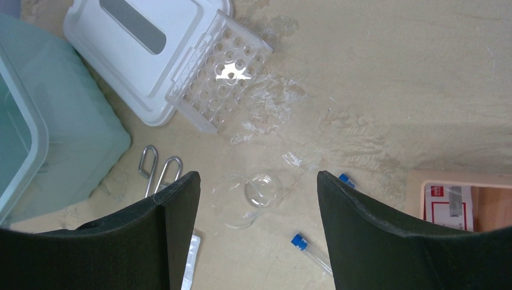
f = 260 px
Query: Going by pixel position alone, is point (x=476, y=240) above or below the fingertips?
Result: below
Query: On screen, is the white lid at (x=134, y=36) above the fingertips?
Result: yes
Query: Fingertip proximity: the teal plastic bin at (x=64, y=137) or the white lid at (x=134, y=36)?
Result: teal plastic bin
